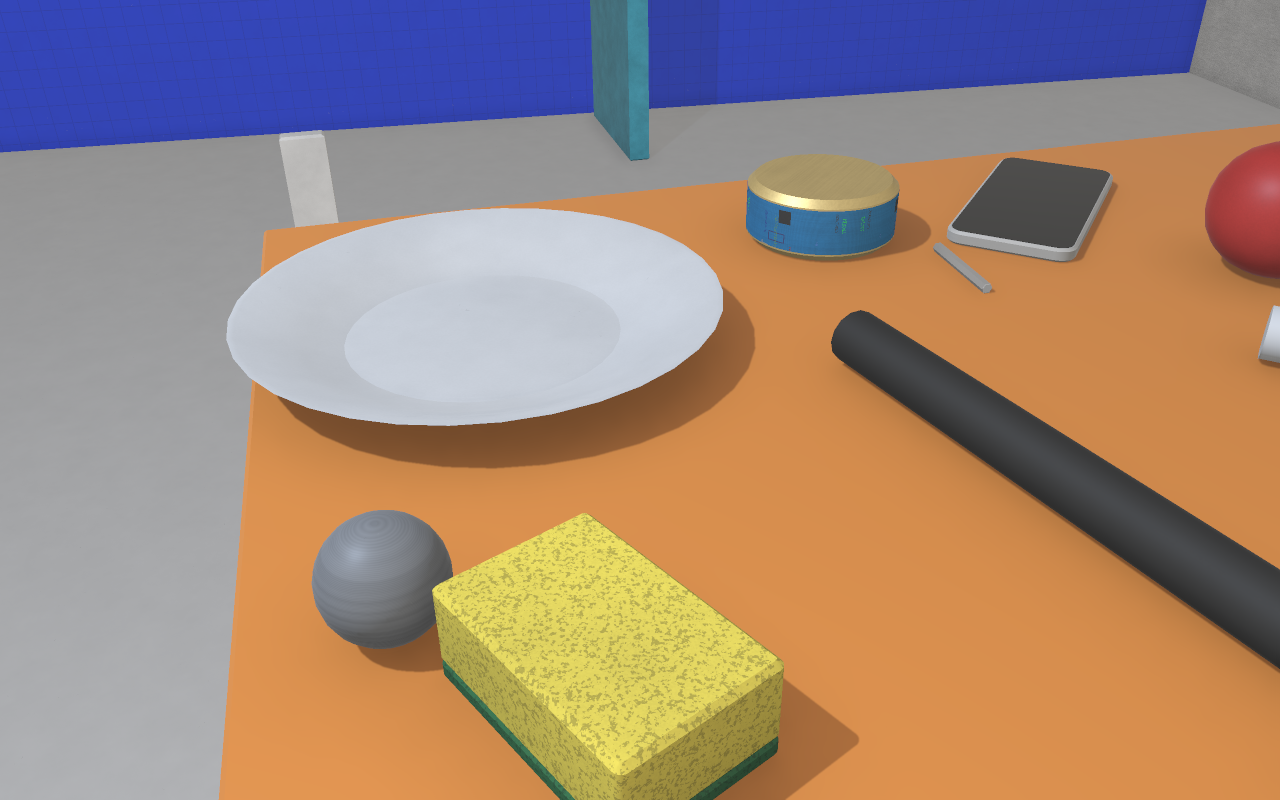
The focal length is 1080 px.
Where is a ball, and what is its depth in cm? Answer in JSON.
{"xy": [380, 578], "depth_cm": 31.8}
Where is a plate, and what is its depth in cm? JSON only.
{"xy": [474, 316], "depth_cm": 53.4}
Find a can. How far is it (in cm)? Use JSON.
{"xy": [821, 206], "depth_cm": 57.8}
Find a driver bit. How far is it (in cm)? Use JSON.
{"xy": [962, 268], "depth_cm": 57.6}
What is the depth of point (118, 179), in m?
2.896
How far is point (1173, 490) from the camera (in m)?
0.410
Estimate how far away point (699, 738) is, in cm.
27.3
